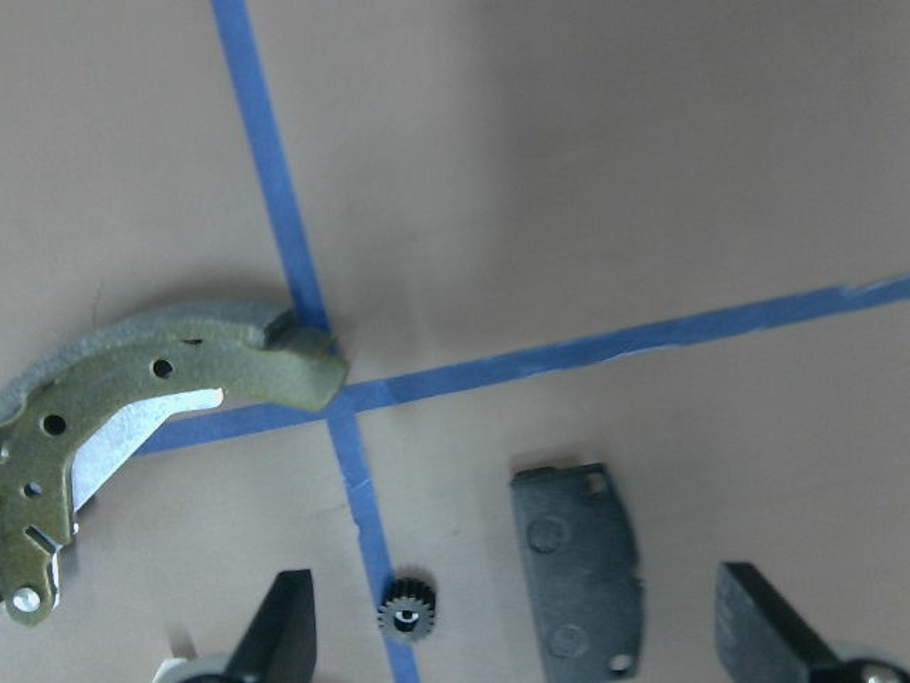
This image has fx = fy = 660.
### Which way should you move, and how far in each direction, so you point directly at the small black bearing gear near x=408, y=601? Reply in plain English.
For a straight-on approach to the small black bearing gear near x=408, y=601, shift the end effector 0.031 m to the left and 0.043 m down.

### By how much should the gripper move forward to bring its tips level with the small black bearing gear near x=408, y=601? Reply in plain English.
The forward offset of the small black bearing gear near x=408, y=601 from the gripper's fingertips along the gripper's pointing direction is 0.072 m.

